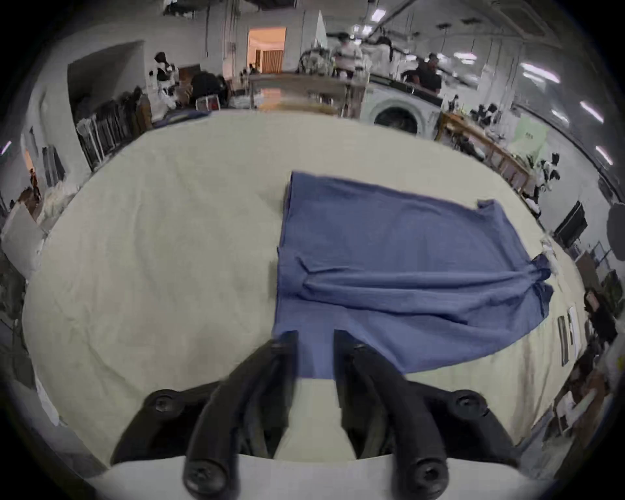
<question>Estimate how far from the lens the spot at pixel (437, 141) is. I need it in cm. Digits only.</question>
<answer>114.7</answer>
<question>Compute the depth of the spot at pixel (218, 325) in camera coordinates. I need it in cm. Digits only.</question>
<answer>14.7</answer>
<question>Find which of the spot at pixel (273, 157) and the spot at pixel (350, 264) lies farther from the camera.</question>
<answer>spot at pixel (273, 157)</answer>
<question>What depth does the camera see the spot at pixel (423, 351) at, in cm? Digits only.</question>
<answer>15.0</answer>
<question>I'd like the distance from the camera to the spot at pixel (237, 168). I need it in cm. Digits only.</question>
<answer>28.1</answer>
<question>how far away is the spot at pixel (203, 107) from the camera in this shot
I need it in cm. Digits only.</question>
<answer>202.7</answer>
